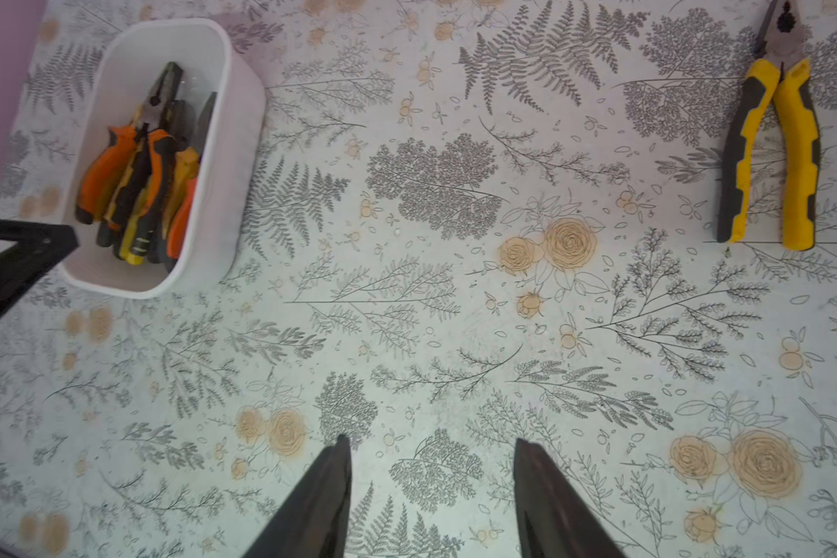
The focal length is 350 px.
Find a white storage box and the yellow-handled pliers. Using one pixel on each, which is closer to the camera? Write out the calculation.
White storage box: at (190, 41), depth: about 35.3 cm
Yellow-handled pliers: at (777, 76), depth: about 24.2 cm
Comparison: 24.2 < 35.3
Closer to the camera: yellow-handled pliers
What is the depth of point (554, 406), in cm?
26.4
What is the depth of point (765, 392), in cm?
23.3
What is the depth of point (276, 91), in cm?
37.2
